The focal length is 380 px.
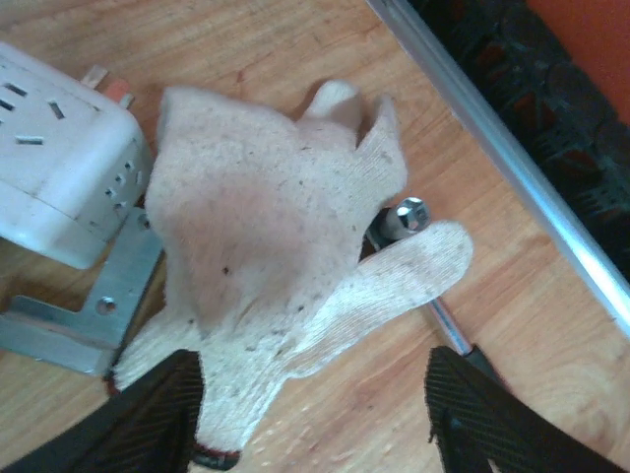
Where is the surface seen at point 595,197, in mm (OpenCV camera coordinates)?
(185, -24, 247)

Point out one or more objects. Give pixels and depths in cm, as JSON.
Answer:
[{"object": "white socket block", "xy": [49, 159], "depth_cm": 12.3}, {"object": "metal bracket", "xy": [89, 315], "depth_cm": 15.6}, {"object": "cloth glove", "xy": [285, 247], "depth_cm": 15.5}]

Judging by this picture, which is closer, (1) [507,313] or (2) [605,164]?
(1) [507,313]

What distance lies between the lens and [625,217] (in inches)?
9.50

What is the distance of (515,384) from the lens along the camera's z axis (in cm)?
20.1

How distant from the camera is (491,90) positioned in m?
0.262

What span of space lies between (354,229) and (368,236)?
0.49 inches

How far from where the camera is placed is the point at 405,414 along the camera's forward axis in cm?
18.5

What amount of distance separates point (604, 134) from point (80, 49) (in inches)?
12.11

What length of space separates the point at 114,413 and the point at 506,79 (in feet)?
0.926

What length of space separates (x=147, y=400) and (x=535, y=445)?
6.3cm

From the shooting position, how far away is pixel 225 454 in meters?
0.155

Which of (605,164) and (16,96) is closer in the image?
(16,96)

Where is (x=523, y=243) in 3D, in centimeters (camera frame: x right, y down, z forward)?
(12.4, 0.5, 22.3)

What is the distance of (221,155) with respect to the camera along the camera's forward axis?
0.464 ft

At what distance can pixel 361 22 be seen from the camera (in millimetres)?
236

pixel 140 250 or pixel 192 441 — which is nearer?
pixel 192 441

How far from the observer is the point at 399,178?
185 mm
